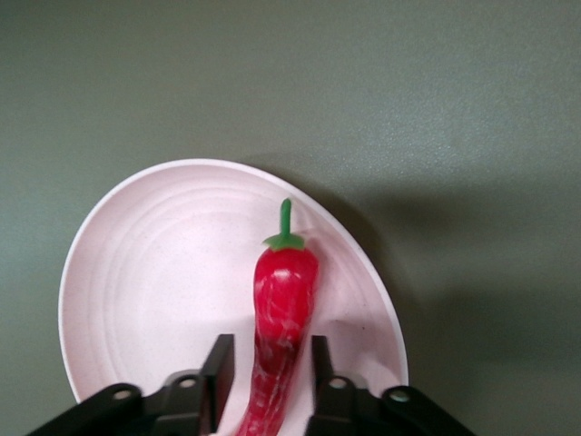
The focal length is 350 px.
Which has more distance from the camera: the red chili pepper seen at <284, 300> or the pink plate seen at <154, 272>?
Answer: pink plate
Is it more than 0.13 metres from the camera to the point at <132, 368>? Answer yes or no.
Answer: yes
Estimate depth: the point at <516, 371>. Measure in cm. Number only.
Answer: 15.7
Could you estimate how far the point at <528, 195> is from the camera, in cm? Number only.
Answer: 14.7
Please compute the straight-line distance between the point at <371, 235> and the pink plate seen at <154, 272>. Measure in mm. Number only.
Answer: 125
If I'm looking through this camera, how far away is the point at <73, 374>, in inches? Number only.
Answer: 8.2
